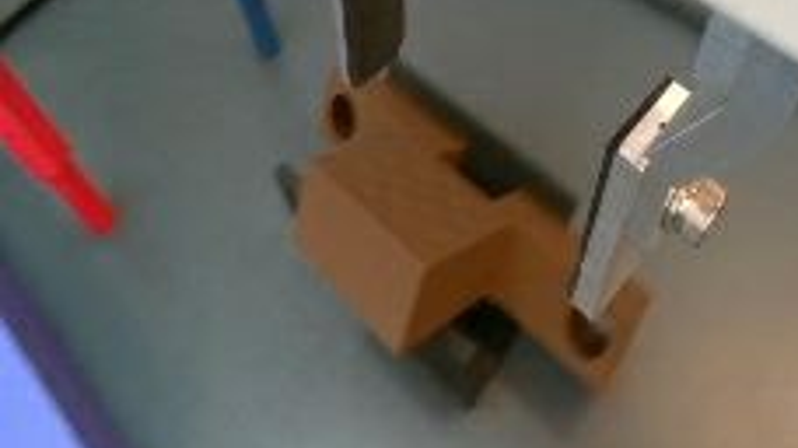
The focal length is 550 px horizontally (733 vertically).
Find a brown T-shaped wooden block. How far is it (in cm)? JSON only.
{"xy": [390, 218], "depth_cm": 20.1}
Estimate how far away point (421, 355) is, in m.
0.265
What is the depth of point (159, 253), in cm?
31.3
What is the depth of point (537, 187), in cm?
26.8
